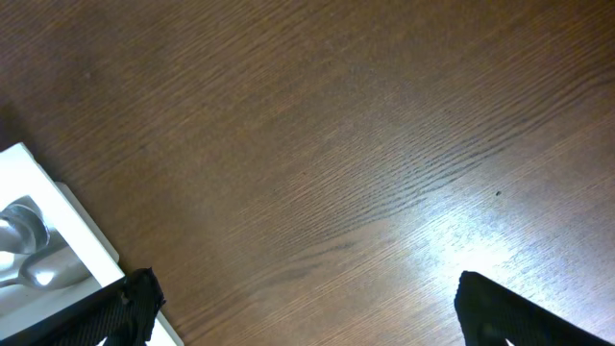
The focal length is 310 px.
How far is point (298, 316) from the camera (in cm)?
29.4
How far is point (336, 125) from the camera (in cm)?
26.0
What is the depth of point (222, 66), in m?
0.245
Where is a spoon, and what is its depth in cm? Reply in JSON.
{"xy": [52, 269], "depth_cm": 24.8}
